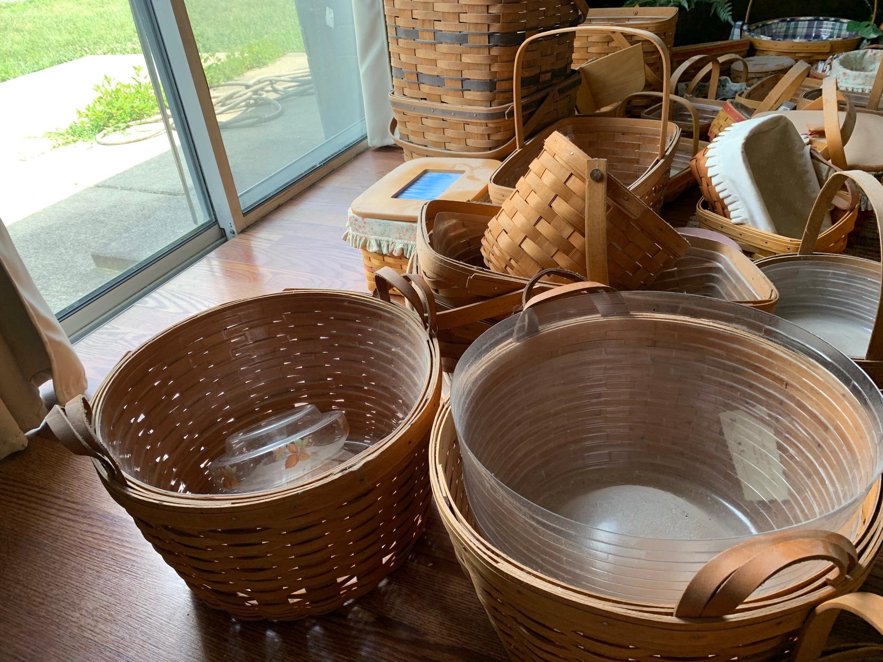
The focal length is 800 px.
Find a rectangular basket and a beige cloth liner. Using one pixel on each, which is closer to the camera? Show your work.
Rectangular basket: at (476, 123), depth: about 135.8 cm
Beige cloth liner: at (765, 176), depth: about 119.4 cm
Compare the depths: 119.4 < 135.8
Answer: beige cloth liner
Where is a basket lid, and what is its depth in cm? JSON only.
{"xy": [424, 185], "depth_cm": 126.7}
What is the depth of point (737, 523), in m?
0.830
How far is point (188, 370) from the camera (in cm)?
94.5
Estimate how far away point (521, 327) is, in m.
0.819
